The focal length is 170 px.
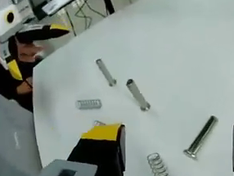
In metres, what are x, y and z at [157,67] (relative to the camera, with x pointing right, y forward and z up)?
(0.075, 0.314, 0.038)

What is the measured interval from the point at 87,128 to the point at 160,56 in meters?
0.196

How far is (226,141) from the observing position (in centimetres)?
16.6

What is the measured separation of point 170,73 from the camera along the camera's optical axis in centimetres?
28.9

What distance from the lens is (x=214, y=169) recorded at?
154 millimetres

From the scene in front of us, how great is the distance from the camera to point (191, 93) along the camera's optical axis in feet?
0.785

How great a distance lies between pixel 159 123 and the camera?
9.12 inches

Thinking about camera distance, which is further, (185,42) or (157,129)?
(185,42)

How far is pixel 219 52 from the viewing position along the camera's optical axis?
26.4cm

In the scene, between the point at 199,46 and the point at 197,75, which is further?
the point at 199,46

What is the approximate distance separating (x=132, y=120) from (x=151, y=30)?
26.7cm

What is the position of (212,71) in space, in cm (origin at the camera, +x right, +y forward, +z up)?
(15.0, 24.4, 2.3)

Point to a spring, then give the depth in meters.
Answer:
(161, 173), 0.184 meters

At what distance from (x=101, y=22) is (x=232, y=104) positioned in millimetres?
587

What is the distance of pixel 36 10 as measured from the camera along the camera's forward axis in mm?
4568

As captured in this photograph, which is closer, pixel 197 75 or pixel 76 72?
pixel 197 75

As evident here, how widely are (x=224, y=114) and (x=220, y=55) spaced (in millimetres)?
124

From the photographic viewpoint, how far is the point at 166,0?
55.4cm
